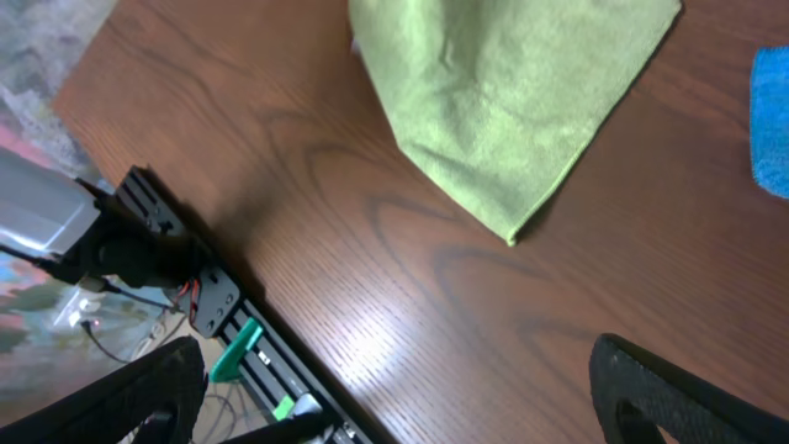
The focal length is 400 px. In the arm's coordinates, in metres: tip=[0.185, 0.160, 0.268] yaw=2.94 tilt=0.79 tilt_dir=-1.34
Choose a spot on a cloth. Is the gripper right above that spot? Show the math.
Cloth: pixel (762, 96)
Where the gripper would land: (516, 343)
Error right in the picture ≈ 0.199 m
Error up in the picture ≈ 0.186 m
Picture right, in the arm's axes = (cos(yaw), sin(yaw)) = (cos(2.94), sin(2.94)) = (-0.980, 0.200)
Picture up, in the arm's axes = (-sin(yaw), cos(yaw)) = (-0.200, -0.980)
Move = error right · picture right + error up · picture up = 0.199 · (-0.980, 0.200) + 0.186 · (-0.200, -0.980) = (-0.232, -0.142) m
New position = tip + move = (0.185, 0.160) + (-0.232, -0.142) = (-0.047, 0.018) m
Distance to move = √((-0.232)² + (-0.142)²) = 0.272 m
Lined up (within 0.02 m)? 0.272 ≥ 0.02, so no
